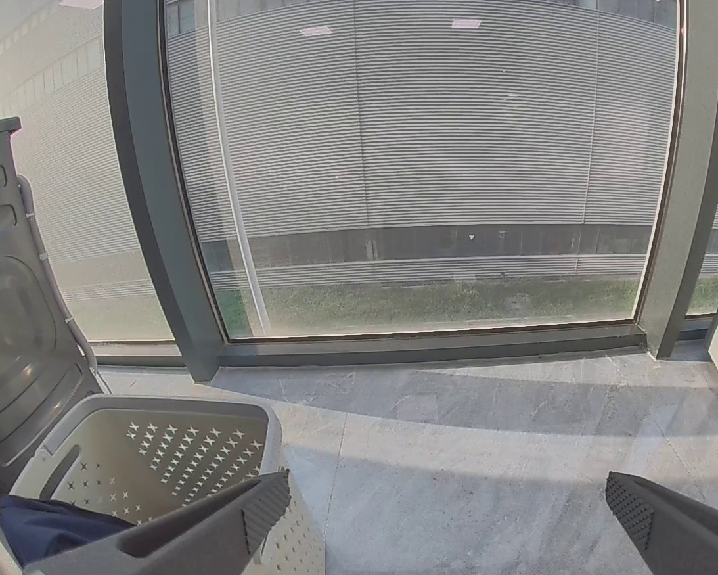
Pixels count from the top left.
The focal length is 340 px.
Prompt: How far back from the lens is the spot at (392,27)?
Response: 72 centimeters.

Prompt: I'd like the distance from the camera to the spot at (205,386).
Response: 105 centimeters.

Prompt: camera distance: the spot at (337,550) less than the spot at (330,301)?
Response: Yes.

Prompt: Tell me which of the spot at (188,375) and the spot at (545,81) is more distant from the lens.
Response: The spot at (188,375).

